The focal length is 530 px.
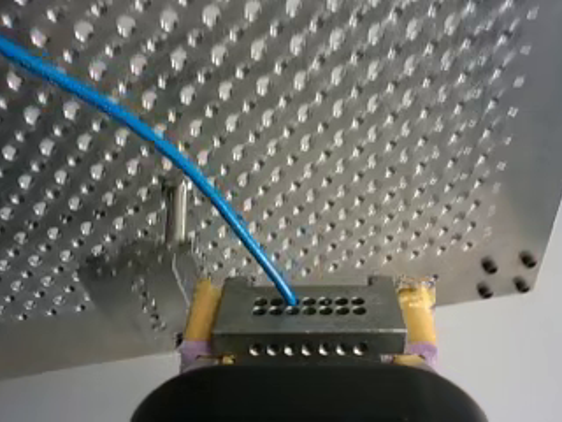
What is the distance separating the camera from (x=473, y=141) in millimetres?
355

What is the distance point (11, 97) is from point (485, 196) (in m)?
0.32

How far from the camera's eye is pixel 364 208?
1.248 feet

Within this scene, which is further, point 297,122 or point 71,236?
point 71,236

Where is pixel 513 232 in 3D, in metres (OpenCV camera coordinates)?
(0.186, 0.018, 0.417)

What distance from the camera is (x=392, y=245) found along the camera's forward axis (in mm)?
409

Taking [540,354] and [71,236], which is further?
[540,354]

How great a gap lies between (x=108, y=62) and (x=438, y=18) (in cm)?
18.4

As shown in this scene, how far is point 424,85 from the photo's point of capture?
0.32 metres

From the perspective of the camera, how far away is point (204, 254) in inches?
15.05

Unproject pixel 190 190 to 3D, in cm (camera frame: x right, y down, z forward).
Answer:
(-5.9, -1.3, 35.0)

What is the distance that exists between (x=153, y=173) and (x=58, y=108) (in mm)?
65

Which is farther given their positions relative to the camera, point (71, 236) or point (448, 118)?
point (71, 236)

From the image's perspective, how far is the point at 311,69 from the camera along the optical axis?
30.8cm

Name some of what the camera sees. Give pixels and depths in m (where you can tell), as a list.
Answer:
- connector [308, 320]
- blue cable [151, 136]
- table [413, 132]: 0.344 m
- short post [178, 211]: 0.330 m

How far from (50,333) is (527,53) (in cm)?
39.6

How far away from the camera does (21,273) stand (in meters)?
0.38

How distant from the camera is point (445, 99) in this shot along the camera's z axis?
1.085ft
